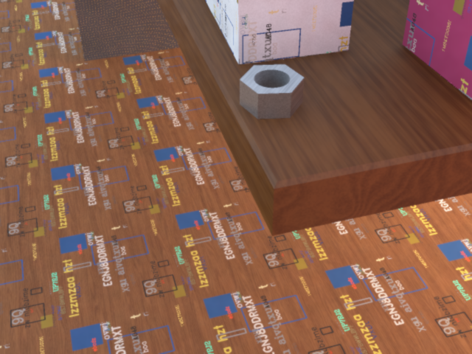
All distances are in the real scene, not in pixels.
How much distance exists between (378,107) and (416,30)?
2.35 inches

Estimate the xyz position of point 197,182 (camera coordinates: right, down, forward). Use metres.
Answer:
(-0.102, 0.015, 1.705)

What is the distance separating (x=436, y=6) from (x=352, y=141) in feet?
0.289

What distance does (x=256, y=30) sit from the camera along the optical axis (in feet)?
1.063

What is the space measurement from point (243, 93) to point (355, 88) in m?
0.058

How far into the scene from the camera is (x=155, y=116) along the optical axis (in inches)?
76.77

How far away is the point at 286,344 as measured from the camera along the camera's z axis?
1301 millimetres

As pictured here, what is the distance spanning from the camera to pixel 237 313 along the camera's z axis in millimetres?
1365

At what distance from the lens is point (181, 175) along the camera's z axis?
172.7 cm

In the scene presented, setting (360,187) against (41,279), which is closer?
(360,187)

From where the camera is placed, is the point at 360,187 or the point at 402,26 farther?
the point at 402,26

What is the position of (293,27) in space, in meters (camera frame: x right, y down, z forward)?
(0.029, -0.076, 0.328)

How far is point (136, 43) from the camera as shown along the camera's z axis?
224.0 centimetres

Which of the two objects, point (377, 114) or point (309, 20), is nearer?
point (377, 114)

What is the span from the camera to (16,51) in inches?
89.69

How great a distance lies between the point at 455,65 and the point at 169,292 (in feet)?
3.831

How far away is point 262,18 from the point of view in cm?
32.1
